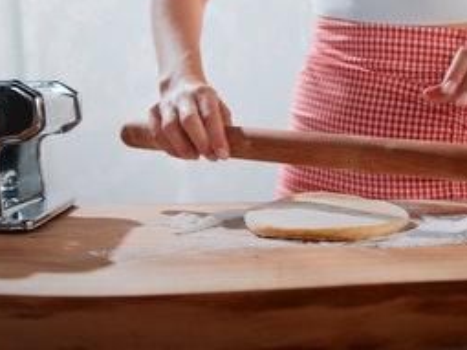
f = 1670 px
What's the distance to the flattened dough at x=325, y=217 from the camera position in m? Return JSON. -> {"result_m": 1.89}
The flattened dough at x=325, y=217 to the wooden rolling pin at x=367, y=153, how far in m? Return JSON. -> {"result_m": 0.09}
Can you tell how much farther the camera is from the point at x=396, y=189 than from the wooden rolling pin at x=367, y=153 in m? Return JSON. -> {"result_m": 0.34}
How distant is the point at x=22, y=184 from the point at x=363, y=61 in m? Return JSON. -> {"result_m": 0.58}
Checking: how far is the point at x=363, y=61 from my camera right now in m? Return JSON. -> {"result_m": 2.38}
